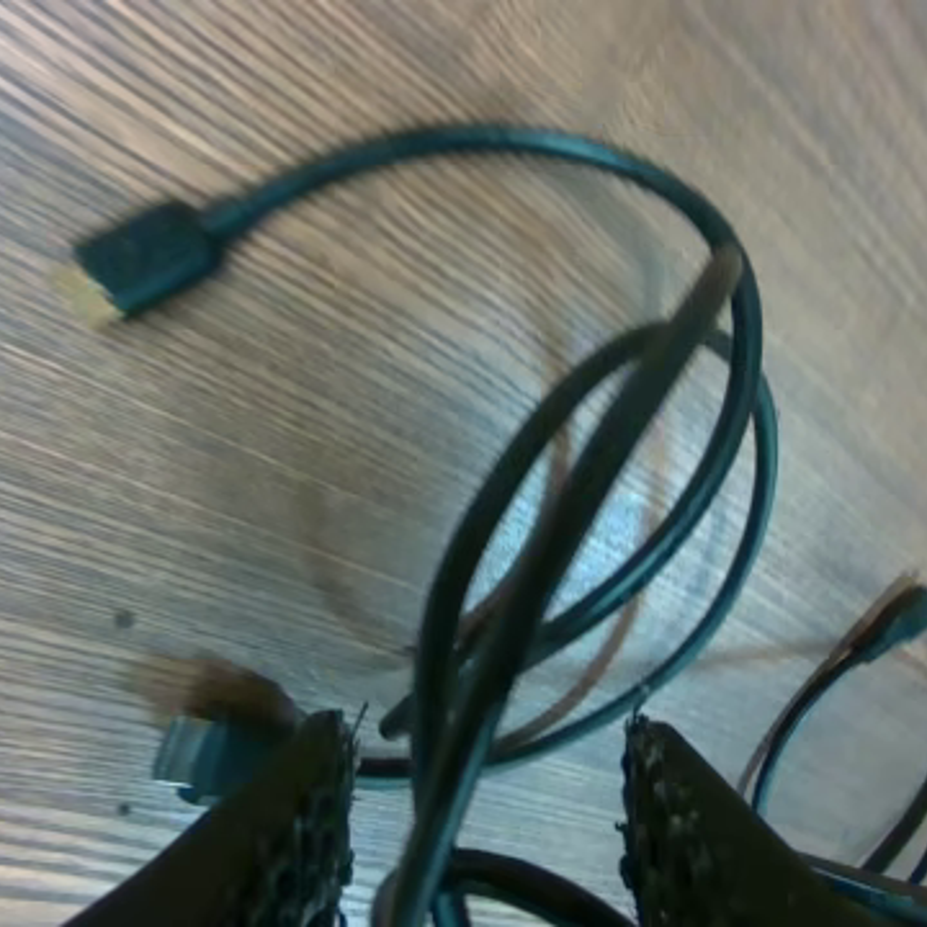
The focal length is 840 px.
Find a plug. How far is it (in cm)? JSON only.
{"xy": [148, 258], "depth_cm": 14.5}
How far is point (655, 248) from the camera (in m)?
0.210
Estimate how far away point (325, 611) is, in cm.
19.5
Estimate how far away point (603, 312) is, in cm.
20.9
